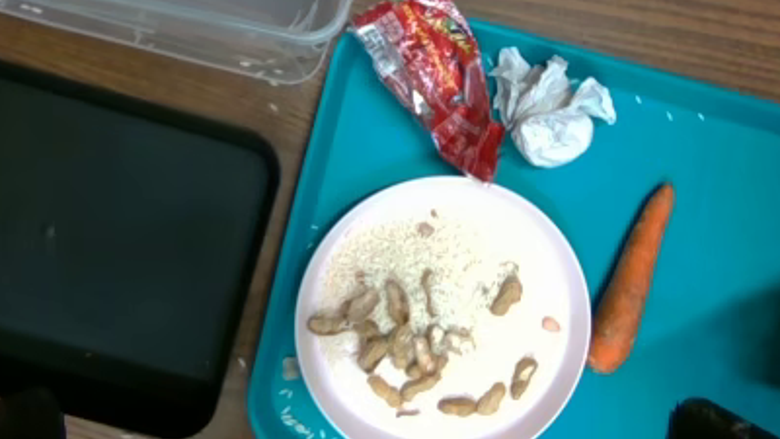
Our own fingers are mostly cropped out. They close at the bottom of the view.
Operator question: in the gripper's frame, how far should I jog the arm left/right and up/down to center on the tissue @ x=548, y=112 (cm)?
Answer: Aligning the claw with the tissue @ x=548, y=112 in the tool frame takes 11.2 centimetres right and 5.1 centimetres down.
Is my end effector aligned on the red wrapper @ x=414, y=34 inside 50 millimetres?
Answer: Yes
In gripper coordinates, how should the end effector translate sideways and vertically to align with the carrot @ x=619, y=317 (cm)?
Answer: In the gripper's frame, pointing the fingers straight at the carrot @ x=619, y=317 calls for a shift of 15.8 centimetres right and 16.9 centimetres down.
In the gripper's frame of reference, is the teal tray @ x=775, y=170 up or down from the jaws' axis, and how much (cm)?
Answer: The gripper's vertical error to the teal tray @ x=775, y=170, expressed in its own frame, is 10.0 centimetres down.
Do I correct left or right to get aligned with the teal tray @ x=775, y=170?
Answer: Right, I think.
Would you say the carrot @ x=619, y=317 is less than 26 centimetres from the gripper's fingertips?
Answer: No
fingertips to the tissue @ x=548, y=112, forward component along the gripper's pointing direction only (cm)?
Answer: 30.3 centimetres.
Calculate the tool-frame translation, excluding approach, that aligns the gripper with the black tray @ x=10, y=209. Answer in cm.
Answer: It's 22.3 centimetres left and 10.7 centimetres down in the gripper's frame.
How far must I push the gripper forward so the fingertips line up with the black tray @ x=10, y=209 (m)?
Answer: Approx. 0.280 metres.
